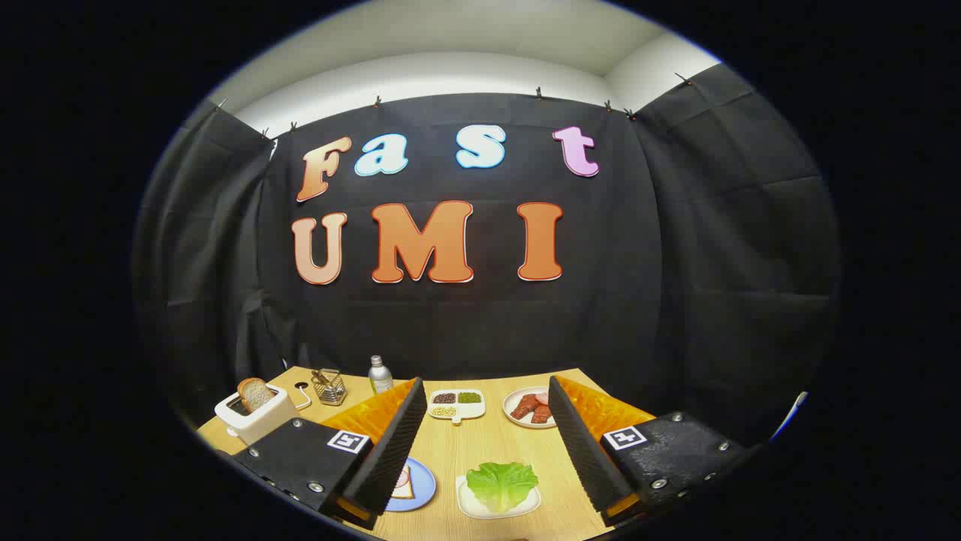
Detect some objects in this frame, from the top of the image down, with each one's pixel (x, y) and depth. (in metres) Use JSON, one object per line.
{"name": "orange letter", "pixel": [324, 159], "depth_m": 0.815}
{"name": "orange letter", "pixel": [302, 229], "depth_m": 0.845}
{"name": "orange letter", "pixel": [443, 235], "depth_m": 0.835}
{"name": "orange letter", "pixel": [540, 264], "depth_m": 0.859}
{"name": "clear bottle", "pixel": [381, 379], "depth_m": 0.554}
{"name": "black wire basket", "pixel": [329, 388], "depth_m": 0.551}
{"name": "brown cooked meat", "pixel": [528, 402], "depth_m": 0.598}
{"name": "white divided tray", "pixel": [471, 410], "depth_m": 0.586}

